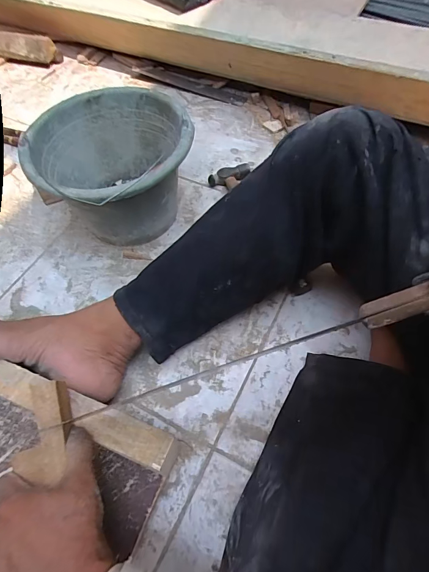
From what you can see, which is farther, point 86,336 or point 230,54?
point 230,54

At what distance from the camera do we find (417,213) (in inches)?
14.17

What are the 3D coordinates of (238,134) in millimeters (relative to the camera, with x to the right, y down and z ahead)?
(51, -327, 747)

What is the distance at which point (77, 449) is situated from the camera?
13.19 inches

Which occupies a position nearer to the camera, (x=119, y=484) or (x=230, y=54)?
(x=119, y=484)

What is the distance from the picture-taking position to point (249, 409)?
44.6cm

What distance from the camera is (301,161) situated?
0.380 m

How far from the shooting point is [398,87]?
608 mm

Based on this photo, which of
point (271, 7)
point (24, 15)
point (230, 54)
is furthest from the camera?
point (24, 15)

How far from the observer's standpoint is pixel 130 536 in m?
0.360

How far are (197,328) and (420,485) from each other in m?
0.288

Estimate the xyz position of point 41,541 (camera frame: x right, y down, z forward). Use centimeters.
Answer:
(-13.9, 20.5, 27.7)

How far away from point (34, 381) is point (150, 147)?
428 millimetres

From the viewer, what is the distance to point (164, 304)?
0.423 m

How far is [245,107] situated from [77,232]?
478mm

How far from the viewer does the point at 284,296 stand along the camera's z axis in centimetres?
52.5

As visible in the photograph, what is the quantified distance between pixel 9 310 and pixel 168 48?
0.668 metres

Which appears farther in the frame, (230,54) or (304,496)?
(230,54)

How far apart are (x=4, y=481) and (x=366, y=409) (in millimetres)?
371

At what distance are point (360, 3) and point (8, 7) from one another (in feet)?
2.841

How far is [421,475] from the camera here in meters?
0.331

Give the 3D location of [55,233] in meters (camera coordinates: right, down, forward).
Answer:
(-0.283, -0.093, 0.615)

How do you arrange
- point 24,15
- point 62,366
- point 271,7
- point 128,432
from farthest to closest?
point 24,15 → point 271,7 → point 62,366 → point 128,432
